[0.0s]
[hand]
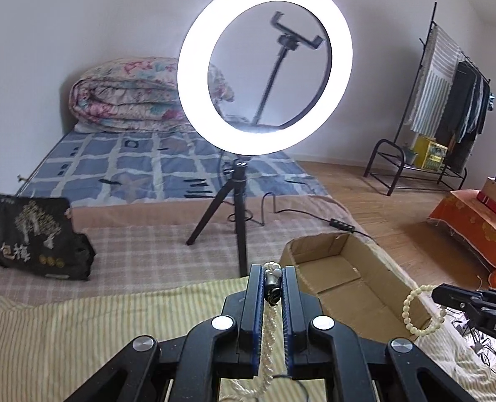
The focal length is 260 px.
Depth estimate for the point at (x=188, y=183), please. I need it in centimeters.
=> It's about 72.1 cm away.
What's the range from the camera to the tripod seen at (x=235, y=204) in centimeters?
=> About 41.7 cm.
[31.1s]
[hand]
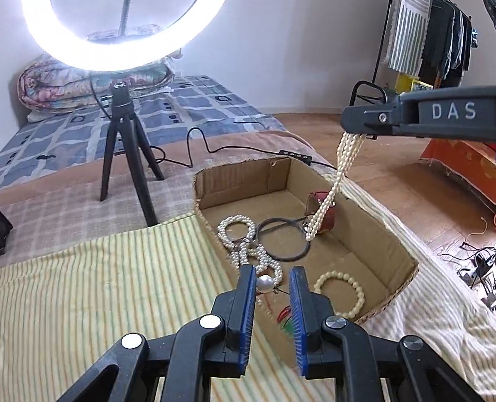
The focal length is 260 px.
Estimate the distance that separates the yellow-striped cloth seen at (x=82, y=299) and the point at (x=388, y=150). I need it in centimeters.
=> Estimated: 176.7 cm.
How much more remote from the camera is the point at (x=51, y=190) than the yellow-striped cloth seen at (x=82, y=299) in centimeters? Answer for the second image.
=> About 15.8 cm further away.
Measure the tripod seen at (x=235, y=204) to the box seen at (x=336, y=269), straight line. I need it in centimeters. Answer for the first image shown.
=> About 24.5 cm.
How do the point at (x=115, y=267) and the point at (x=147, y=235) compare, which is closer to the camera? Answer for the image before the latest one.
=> Pretty sure it's the point at (x=115, y=267).
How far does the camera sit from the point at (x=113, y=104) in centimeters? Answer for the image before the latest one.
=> It's about 91.9 cm away.
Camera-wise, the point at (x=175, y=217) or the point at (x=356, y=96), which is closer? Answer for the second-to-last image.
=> The point at (x=175, y=217), I think.
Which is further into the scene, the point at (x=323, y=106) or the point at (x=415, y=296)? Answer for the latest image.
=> Probably the point at (x=323, y=106).
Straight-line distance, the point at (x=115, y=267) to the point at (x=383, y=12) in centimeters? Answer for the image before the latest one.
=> ~231.5 cm
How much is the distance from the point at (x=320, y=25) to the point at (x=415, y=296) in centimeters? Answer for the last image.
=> 191.1 cm
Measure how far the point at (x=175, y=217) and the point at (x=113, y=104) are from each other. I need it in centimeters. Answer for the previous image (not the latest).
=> Roughly 71.3 cm in a straight line.
